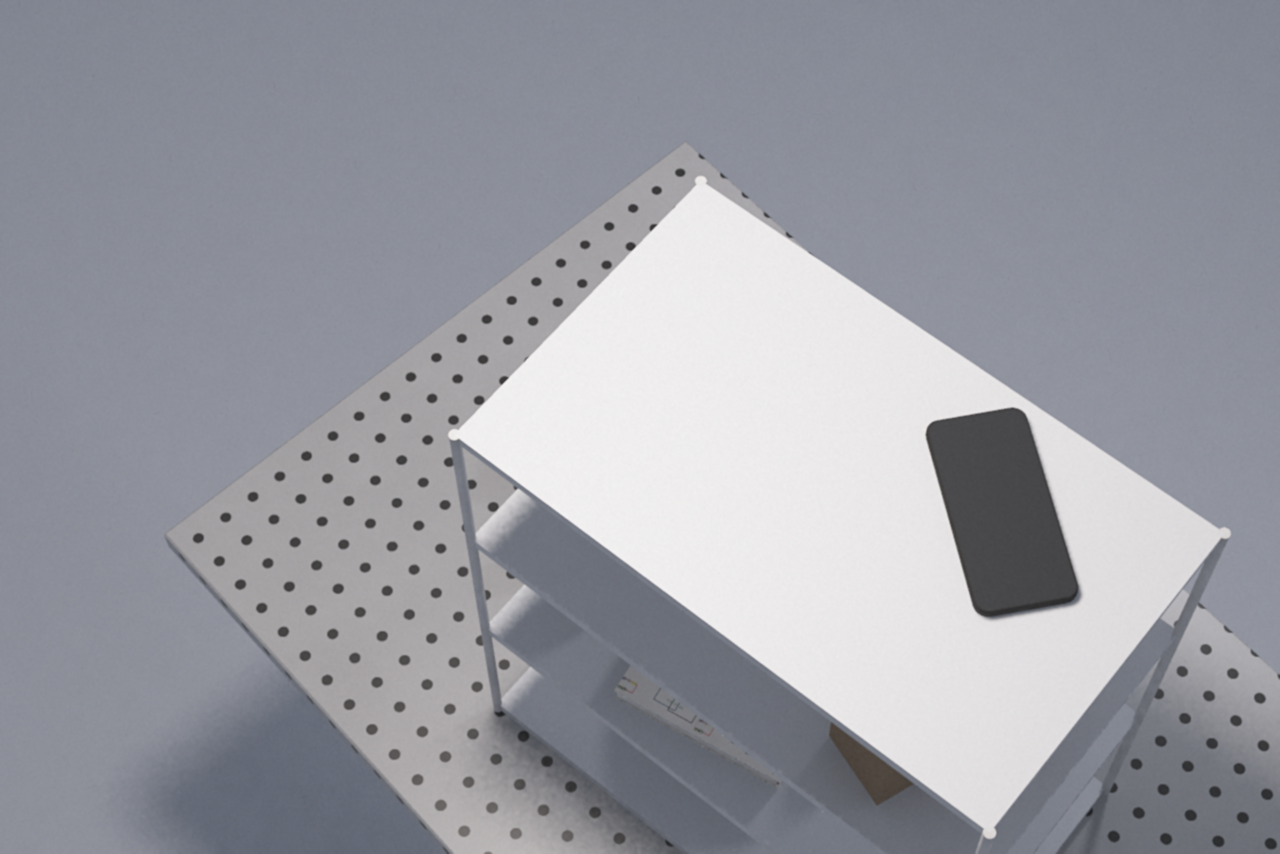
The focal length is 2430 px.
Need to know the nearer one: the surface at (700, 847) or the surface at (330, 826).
The surface at (700, 847)
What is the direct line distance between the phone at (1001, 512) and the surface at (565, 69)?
6.7 feet
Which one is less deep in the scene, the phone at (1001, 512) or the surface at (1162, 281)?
The phone at (1001, 512)
